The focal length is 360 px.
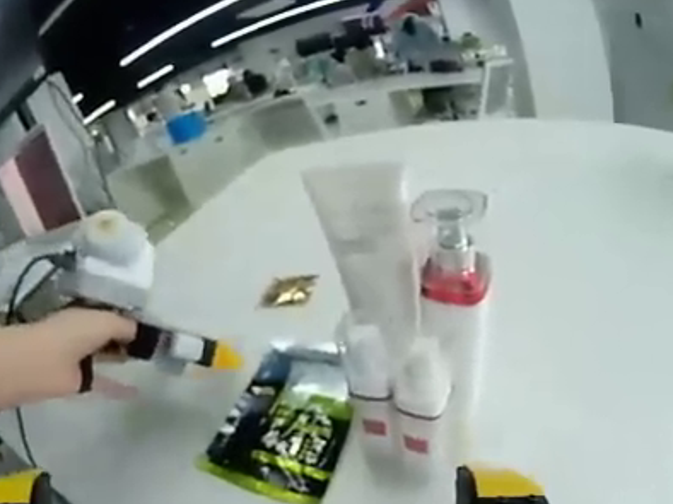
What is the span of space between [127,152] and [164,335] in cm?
354.0

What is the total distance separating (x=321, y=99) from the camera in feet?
7.98

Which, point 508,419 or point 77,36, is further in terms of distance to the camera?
point 77,36

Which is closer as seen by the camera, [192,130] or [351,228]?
[351,228]

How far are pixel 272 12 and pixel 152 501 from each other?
4734 mm

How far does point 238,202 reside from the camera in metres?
0.85

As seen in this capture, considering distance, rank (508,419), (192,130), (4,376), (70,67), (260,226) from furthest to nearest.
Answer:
(70,67)
(192,130)
(260,226)
(508,419)
(4,376)

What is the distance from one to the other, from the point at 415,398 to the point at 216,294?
1.278ft

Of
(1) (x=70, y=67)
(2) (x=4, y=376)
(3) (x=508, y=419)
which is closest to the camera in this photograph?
(2) (x=4, y=376)

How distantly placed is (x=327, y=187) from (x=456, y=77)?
9.025 ft

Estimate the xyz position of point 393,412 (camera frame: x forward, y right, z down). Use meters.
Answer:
(0.182, 0.034, 0.085)

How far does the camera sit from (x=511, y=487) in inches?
3.24

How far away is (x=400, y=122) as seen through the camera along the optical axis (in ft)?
8.07

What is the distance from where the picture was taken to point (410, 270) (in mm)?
210

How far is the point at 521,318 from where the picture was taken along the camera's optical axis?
1.039 ft

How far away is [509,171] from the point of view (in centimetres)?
62.7

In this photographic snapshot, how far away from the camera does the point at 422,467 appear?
0.19m

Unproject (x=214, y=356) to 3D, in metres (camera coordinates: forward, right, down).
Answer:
(0.301, -0.109, 0.093)

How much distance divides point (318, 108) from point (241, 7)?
253.4 centimetres

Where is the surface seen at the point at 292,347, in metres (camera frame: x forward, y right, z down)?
(0.355, -0.043, 0.097)

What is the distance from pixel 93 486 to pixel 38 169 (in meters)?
0.64

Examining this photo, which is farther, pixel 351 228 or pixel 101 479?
pixel 101 479

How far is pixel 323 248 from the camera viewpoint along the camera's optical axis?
528 mm
